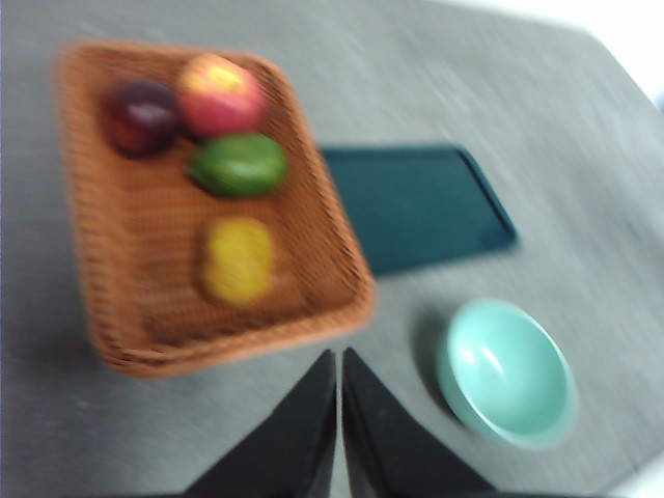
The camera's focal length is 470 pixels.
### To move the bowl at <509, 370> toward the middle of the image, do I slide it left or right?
left

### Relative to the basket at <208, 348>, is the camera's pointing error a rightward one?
yes

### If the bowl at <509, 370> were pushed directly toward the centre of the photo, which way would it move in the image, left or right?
left

